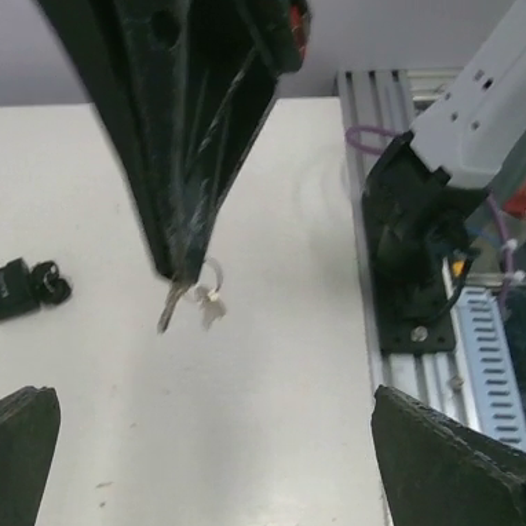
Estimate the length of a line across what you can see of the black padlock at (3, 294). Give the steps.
Actual size ≈ 5.3 cm
Edge pixels: (0, 268), (6, 319)
Size in the image = sqrt((6 - 0)^2 + (319 - 268)^2) = 51 px
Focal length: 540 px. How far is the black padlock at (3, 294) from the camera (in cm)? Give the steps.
Distance from the camera = focal length * actual size / size in the image = 540 * 5.3 / 51 = 56.1 cm
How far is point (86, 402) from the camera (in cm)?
49.8
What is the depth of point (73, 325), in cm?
53.8
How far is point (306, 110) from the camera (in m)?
0.670
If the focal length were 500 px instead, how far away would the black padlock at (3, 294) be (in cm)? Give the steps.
Distance from the camera = focal length * actual size / size in the image = 500 * 5.3 / 51 = 52.0 cm
